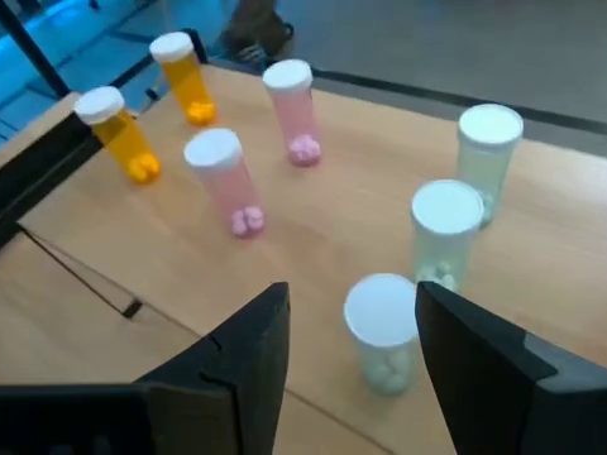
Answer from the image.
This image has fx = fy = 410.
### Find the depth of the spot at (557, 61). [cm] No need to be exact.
180 centimetres

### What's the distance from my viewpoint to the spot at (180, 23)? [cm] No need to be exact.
262 centimetres

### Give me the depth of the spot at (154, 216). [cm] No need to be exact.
26 centimetres

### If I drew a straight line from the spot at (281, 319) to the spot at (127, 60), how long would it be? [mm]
2760 millimetres

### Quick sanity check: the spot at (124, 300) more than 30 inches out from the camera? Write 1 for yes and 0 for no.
0

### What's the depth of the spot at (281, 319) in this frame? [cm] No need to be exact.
9 centimetres

